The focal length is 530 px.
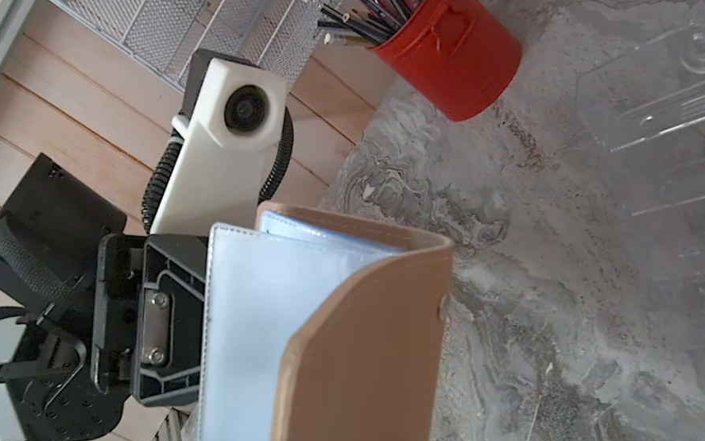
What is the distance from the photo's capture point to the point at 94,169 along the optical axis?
65.0 cm

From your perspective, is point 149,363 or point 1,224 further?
point 1,224

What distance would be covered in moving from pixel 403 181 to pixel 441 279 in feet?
1.548

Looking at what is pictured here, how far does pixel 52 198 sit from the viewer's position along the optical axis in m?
0.249

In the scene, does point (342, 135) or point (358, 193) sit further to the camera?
point (342, 135)

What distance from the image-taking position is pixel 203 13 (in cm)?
57.7

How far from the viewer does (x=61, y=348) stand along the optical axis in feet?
0.891

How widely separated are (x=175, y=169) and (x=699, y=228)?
11.20 inches

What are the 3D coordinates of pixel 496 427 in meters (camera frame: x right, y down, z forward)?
(0.088, 0.124, 0.353)

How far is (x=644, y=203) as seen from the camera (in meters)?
0.358

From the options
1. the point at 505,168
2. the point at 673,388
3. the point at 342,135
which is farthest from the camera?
the point at 342,135

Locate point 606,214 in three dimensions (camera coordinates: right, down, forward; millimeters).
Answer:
(160, -2, 375)

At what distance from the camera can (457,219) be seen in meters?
0.488

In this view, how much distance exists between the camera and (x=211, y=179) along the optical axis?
0.216m

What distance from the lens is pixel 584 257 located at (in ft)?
1.211

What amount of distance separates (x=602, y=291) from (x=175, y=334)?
261mm

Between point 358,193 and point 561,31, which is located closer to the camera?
point 561,31

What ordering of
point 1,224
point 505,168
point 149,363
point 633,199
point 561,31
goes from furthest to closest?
point 561,31
point 505,168
point 633,199
point 1,224
point 149,363

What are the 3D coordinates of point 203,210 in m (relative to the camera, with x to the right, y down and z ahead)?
(-0.065, -0.004, 0.219)

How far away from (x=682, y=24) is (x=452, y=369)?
10.73 inches

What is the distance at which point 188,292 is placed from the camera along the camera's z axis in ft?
0.670

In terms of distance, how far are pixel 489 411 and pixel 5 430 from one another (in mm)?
298

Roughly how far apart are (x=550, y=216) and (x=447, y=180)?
0.132m
